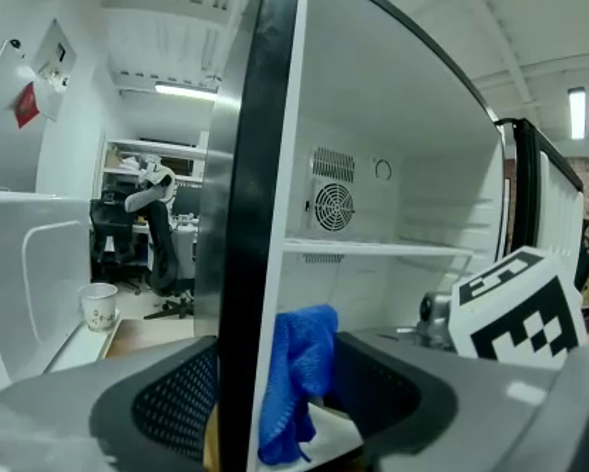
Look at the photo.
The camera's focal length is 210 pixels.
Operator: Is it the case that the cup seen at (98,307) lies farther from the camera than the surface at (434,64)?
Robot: Yes
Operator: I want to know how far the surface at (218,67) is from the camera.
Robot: Its depth is about 228.7 centimeters.
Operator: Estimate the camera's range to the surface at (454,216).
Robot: It's 33.6 centimeters away.
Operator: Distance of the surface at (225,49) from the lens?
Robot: It's about 194.1 centimeters away.
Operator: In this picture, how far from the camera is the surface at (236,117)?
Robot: Depth: 9.1 centimeters.
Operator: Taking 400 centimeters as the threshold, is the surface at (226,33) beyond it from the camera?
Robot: No
